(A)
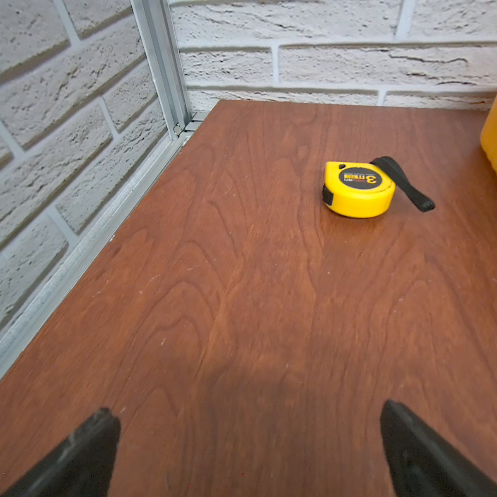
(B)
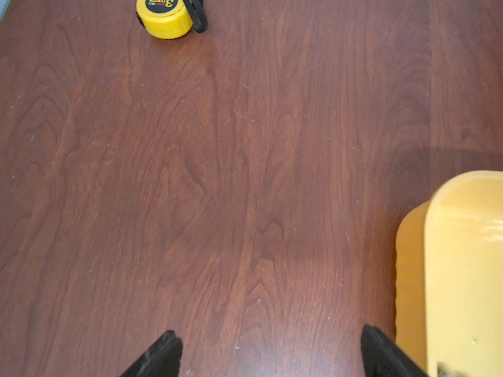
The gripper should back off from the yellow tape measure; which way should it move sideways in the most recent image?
right

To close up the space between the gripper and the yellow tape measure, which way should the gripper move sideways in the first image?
right

